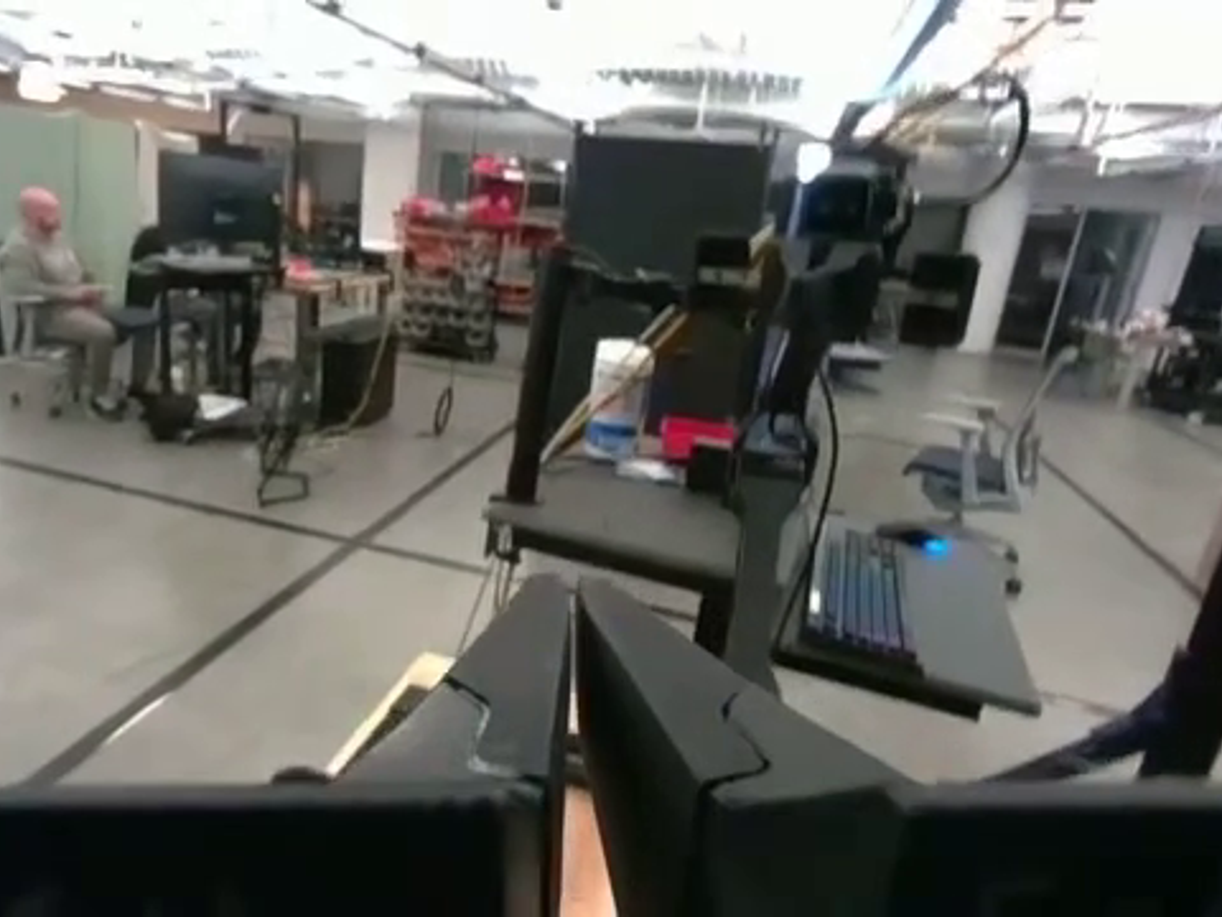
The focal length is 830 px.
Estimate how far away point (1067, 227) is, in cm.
468.2
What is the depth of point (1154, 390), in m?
4.90
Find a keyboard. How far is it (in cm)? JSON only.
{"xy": [854, 607], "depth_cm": 115.2}
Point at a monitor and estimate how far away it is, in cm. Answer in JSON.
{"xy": [220, 192], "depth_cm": 391.3}
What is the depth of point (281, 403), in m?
4.08
